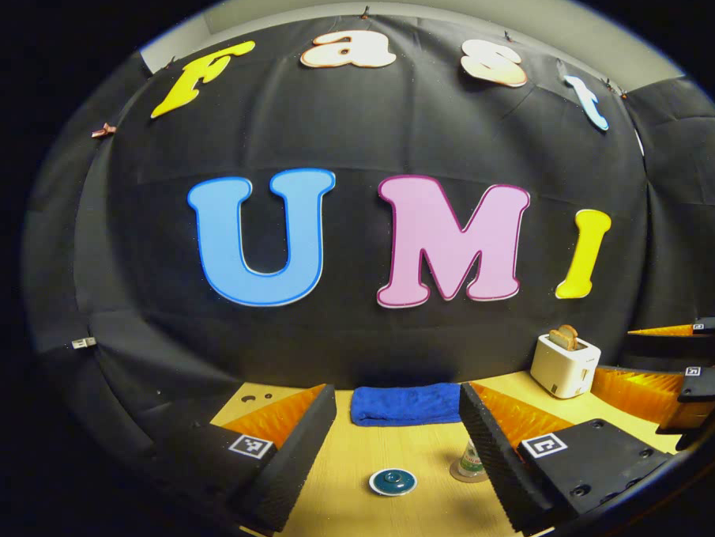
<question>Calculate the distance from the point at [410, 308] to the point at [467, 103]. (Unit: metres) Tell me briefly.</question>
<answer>Roughly 0.575 m.</answer>
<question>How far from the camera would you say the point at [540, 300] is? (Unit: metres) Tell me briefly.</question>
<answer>0.511 m, roughly.</answer>
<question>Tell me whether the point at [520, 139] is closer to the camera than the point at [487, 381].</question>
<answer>yes</answer>
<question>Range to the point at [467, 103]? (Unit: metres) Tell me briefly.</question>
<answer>Somewhere near 0.427 m.</answer>
